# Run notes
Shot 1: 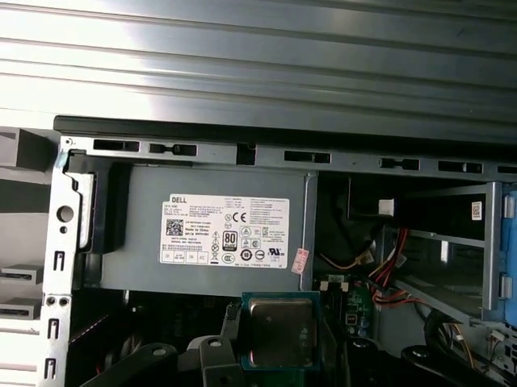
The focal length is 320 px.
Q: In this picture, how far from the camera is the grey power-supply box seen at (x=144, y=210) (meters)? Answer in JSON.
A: {"answer_m": 0.194}
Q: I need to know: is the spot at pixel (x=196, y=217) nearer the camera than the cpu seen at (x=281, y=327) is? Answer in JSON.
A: {"answer": false}
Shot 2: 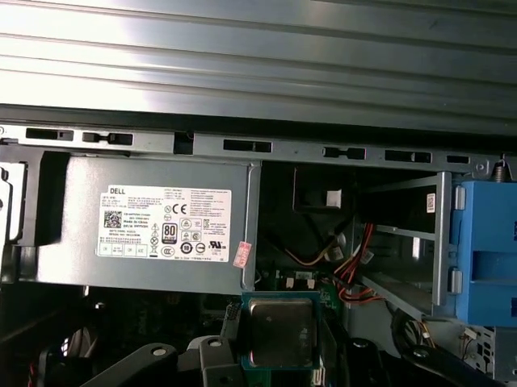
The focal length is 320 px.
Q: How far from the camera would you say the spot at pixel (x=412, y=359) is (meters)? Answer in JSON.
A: {"answer_m": 0.102}
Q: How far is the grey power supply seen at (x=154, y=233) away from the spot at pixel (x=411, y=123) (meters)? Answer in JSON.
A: {"answer_m": 0.299}
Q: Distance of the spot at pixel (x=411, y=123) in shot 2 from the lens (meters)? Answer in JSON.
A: {"answer_m": 0.349}
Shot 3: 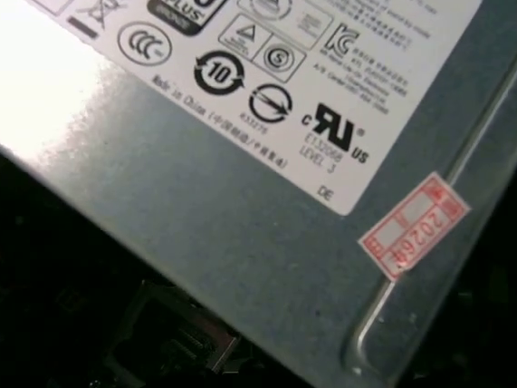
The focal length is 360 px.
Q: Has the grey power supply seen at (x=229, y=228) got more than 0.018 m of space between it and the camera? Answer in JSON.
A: {"answer": true}
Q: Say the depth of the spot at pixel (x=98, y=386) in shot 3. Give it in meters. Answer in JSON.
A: {"answer_m": 0.160}
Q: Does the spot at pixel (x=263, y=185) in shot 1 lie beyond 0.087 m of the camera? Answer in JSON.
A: {"answer": true}
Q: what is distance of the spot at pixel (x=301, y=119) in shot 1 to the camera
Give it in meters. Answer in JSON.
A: {"answer_m": 0.355}
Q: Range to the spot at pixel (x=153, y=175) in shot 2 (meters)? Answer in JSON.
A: {"answer_m": 0.188}
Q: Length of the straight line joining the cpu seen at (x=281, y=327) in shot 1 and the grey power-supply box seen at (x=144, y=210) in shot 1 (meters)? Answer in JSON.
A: {"answer_m": 0.107}
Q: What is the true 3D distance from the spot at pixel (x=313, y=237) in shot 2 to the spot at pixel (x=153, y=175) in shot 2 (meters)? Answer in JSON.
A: {"answer_m": 0.202}
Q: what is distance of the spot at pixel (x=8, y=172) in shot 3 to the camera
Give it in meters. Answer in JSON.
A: {"answer_m": 0.161}
